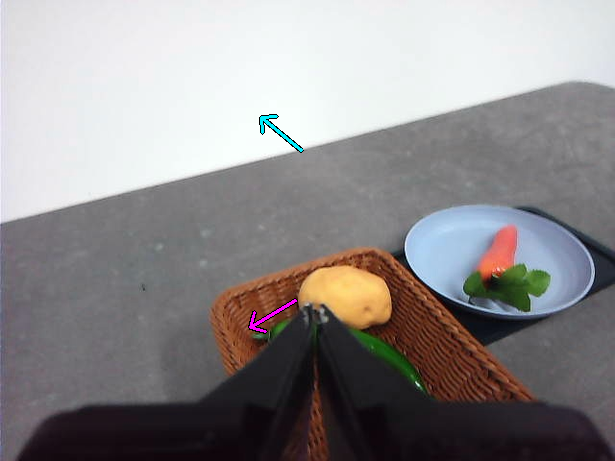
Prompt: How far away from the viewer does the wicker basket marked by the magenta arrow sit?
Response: 0.435 meters

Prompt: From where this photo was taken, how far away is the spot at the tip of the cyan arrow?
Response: 0.775 meters

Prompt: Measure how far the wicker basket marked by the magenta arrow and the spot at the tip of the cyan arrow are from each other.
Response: 0.453 meters

